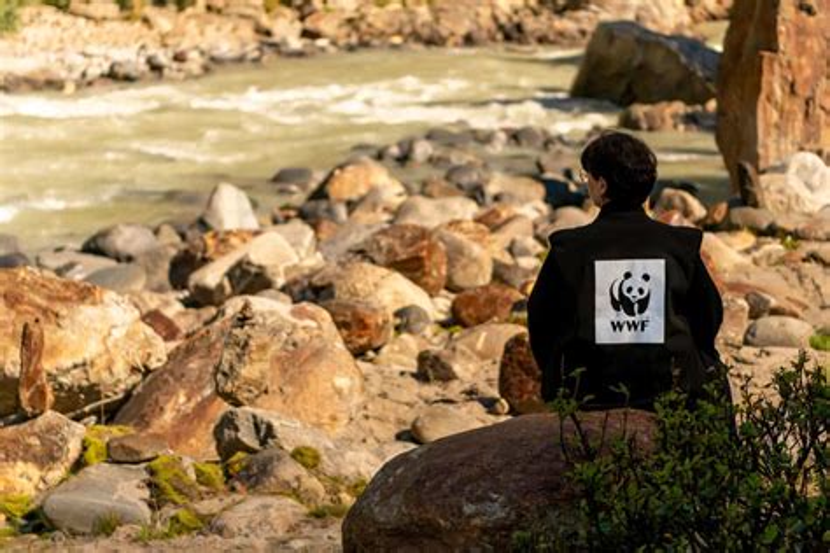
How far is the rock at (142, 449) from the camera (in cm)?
803.1
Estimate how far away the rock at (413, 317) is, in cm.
1257.0
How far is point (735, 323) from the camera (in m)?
11.324
